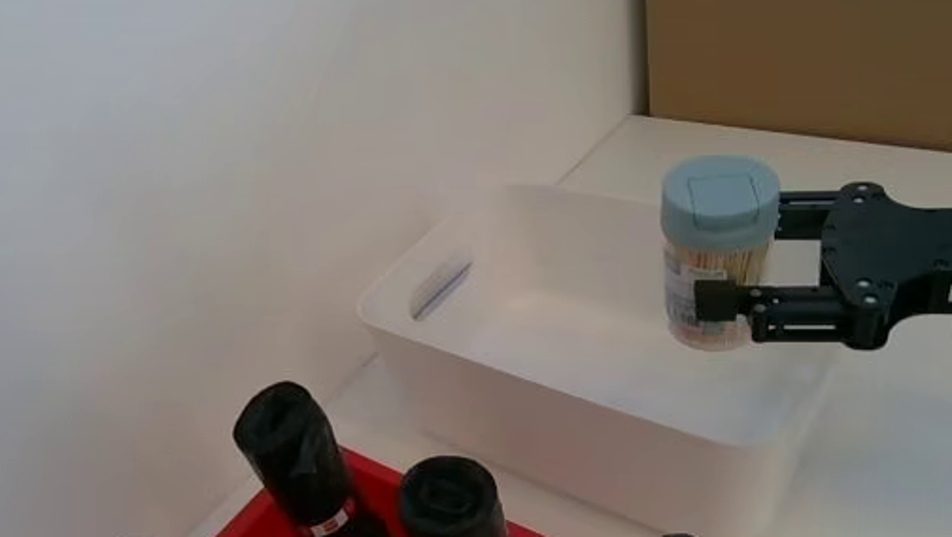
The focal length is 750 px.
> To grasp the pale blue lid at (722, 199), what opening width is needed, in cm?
Roughly 4.8 cm.
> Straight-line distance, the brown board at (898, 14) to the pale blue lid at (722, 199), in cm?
About 55.0 cm apart.
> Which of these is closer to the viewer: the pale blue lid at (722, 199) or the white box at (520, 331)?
That would be the pale blue lid.
